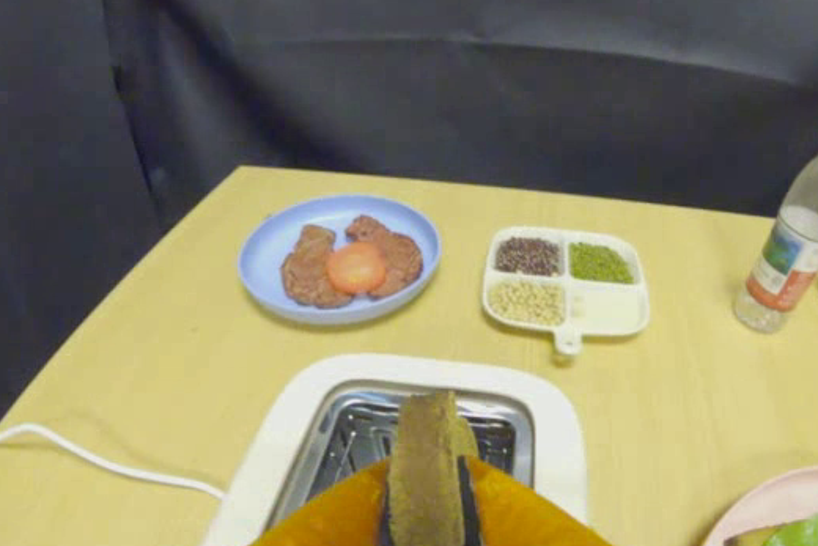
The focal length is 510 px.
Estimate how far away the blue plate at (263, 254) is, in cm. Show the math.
Real span ≈ 20.7 cm
Edges: (241, 280), (440, 238)
Span in pixels = sqrt((440 - 241)^2 + (280 - 238)^2) = 203 px
Depth = focal length * real span / span in pixels = 510 * 20.7 / 203 = 52.0 cm
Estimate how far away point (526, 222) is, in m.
0.610
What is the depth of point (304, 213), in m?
0.551
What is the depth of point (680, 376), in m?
0.396
